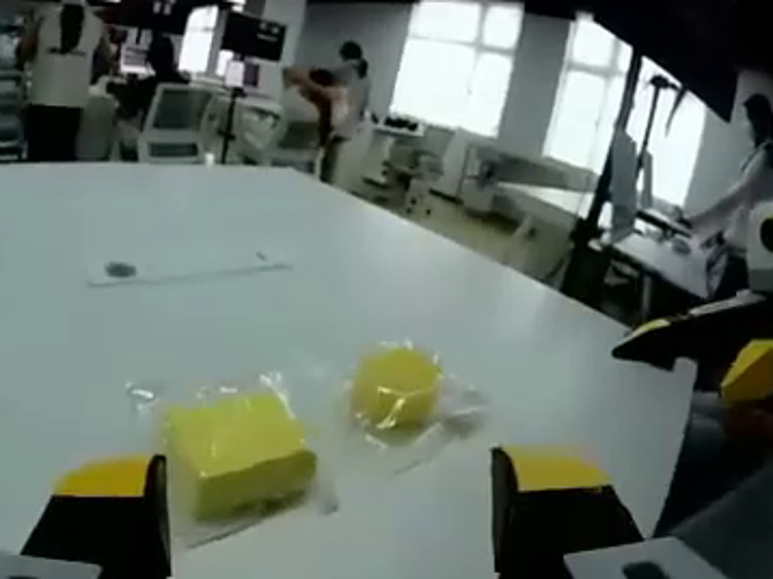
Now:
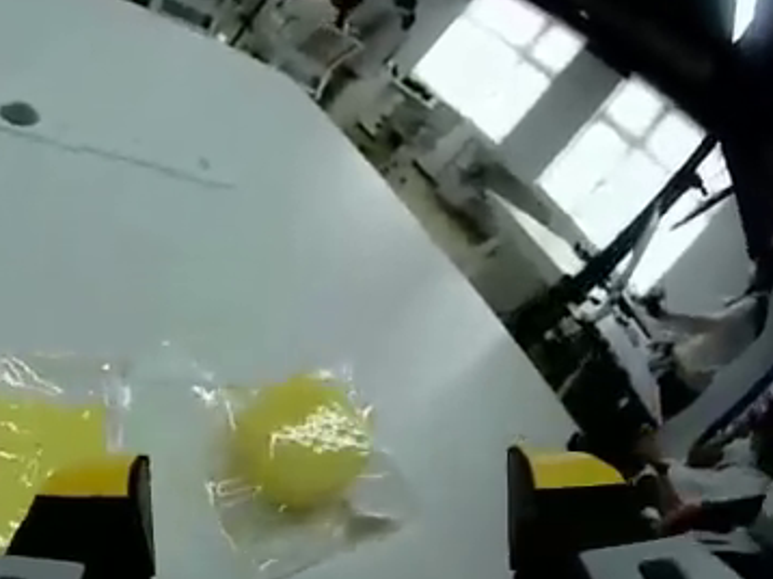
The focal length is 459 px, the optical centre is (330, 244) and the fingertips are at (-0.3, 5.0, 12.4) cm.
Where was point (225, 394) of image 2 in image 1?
[341, 379]
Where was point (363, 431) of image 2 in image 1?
[437, 369]
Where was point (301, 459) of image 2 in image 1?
[399, 398]
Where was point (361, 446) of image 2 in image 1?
[437, 379]
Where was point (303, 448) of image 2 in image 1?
[399, 391]
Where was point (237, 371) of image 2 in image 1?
[344, 361]
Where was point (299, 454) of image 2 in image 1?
[397, 395]
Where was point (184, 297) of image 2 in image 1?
[292, 335]
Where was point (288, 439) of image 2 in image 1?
[388, 388]
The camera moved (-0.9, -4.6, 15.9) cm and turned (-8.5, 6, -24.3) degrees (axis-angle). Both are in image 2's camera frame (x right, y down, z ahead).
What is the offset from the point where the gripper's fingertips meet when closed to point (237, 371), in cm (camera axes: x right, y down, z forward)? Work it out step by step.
Same point in image 1: (344, 361)
Lens distortion: small
Corrected for the turn = (344, 361) rotated by (8.5, -6, 24.3) degrees = (263, 279)
Disparity in y = 279 - 371 = -92 px
Pixels from centre = 279 - 244 = 35 px
Depth = (focal length · move down - pixels from centre · move ahead) / disparity = (459 · (-4.6) - 35 · 15.9) / (-92) = (-2111.4 - 556.5) / (-92) = -2667.9 / (-92) = 29.0 cm
Right of the camera ≈ -6.1 cm
Down from the camera ≈ 8.3 cm
Offset = (right, down, depth) - fingertips = (-6.1, 8.3, 29.0) - (-0.3, 5.0, 12.4) = (-5.8, 3.3, 16.6) cm
Is that point where the fingertips would close? no
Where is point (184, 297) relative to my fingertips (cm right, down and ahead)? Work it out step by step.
Same point in image 1: (292, 335)
Lens distortion: small
Corrected for the turn = (292, 335) rotated by (8.5, -6, 24.3) degrees = (225, 235)
Disparity in y = 235 - 297 = -62 px
Pixels from centre = 235 - 244 = -9 px
Depth = (focal length · move down - pixels from centre · move ahead) / disparity = (459 · (-4.6) - (-9) · 15.9) / (-62) = (-2111.4 - (-143.1)) / (-62) = -1968.3 / (-62) = 31.7 cm
Right of the camera ≈ -10.5 cm
Down from the camera ≈ 3.8 cm
Offset = (right, down, depth) - fingertips = (-10.5, 3.8, 31.7) - (-0.3, 5.0, 12.4) = (-10.2, -1.2, 19.3) cm
Is that point where the fingertips would close? no
